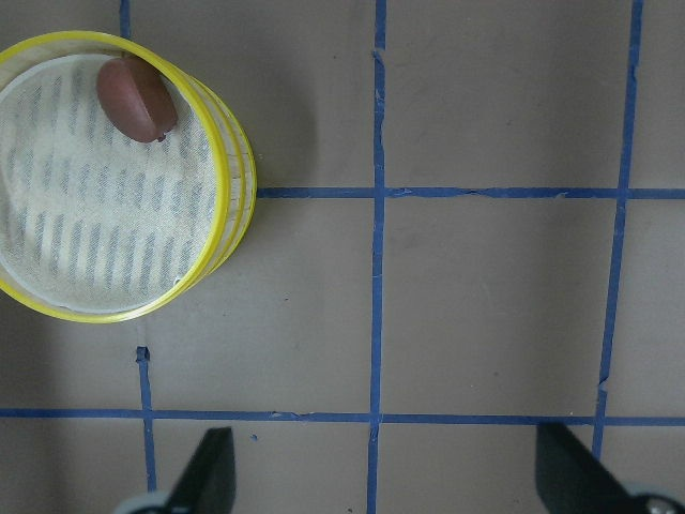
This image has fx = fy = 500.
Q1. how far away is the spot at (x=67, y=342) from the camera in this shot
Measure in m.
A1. 0.519 meters

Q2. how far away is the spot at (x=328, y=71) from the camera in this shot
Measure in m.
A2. 0.470 meters

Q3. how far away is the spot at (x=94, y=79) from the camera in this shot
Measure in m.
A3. 0.382 meters

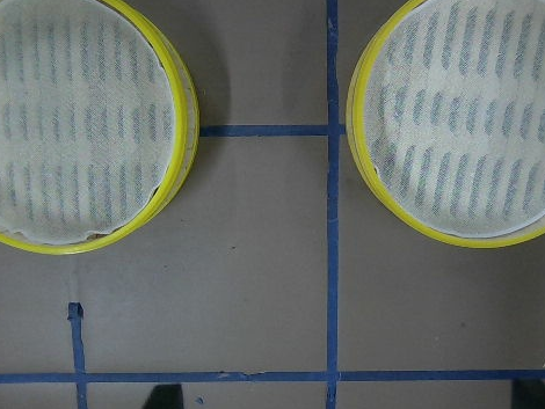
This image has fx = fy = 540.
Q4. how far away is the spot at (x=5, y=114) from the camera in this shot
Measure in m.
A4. 0.420 meters

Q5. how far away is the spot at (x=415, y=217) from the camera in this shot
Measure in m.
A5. 0.457 meters

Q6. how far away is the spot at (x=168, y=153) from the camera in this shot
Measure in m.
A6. 0.438 meters

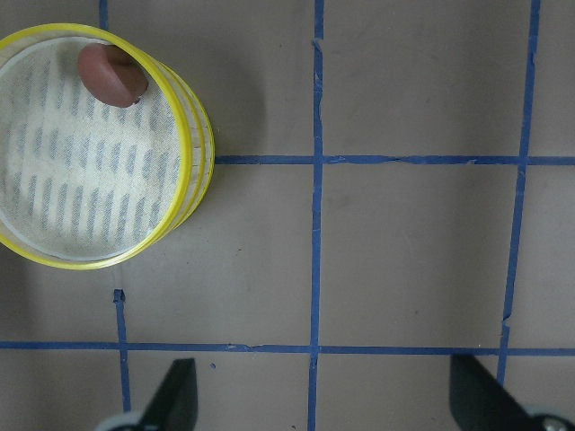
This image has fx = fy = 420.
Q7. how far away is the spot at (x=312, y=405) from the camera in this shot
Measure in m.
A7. 0.537 meters

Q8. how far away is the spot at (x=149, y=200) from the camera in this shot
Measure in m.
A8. 0.408 meters

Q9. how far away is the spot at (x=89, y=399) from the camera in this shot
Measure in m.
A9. 0.542 meters

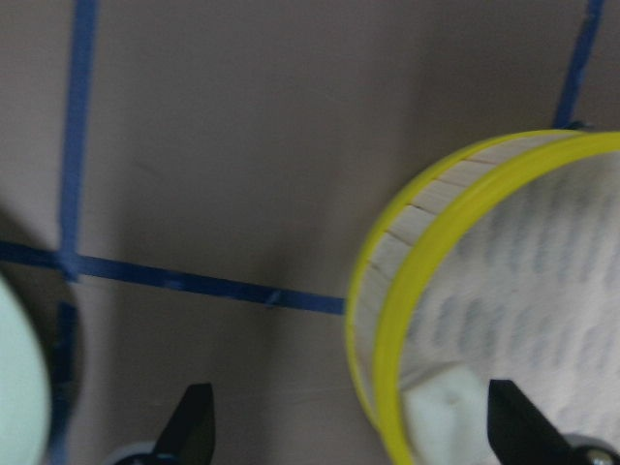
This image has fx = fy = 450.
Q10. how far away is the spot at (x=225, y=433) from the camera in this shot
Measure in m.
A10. 0.274 meters

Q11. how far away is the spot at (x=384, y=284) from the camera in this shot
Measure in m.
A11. 0.220 meters

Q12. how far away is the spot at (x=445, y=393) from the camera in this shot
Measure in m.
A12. 0.234 meters

